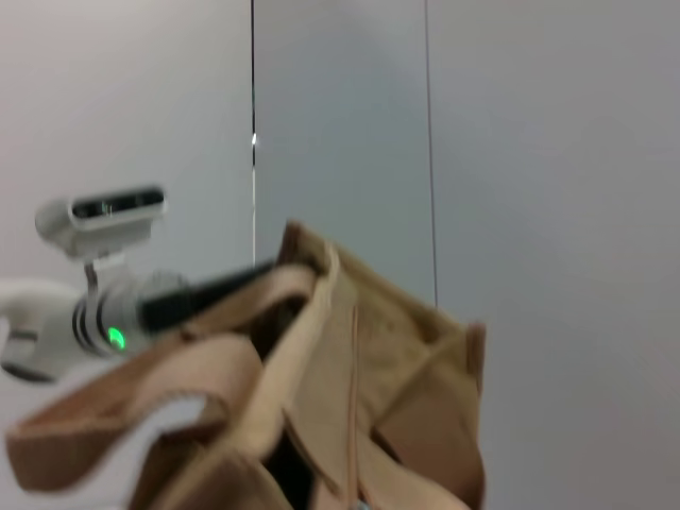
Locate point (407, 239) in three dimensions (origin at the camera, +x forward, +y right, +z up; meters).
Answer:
(0.885, 0.083, 0.023)

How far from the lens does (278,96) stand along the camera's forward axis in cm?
111.1

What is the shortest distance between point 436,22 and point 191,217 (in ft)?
1.596

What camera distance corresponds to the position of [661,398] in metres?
0.634

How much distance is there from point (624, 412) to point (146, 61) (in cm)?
84.7

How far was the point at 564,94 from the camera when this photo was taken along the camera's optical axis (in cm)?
74.0

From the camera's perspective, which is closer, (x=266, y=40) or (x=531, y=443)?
(x=531, y=443)

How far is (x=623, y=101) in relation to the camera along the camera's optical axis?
691 millimetres

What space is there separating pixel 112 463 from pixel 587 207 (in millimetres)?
749

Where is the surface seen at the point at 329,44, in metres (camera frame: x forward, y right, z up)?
(1.034, -0.028, 0.340)

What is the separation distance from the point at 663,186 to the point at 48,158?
793mm

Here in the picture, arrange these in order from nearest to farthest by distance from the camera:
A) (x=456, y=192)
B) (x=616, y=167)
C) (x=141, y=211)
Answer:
(x=141, y=211) → (x=616, y=167) → (x=456, y=192)

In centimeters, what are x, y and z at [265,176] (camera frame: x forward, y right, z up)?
(111.9, -14.3, 13.9)

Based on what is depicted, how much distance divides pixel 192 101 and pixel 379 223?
0.399 meters

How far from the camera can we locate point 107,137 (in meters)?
0.980

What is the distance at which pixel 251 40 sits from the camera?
1.165 meters

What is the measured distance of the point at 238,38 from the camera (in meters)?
1.143

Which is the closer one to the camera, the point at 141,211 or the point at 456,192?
the point at 141,211

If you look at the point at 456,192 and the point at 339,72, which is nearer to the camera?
the point at 456,192

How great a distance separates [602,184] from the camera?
69.5 centimetres

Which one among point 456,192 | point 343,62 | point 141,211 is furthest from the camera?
point 343,62

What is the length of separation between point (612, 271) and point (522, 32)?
12.43 inches

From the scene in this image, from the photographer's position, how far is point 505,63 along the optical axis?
2.632ft
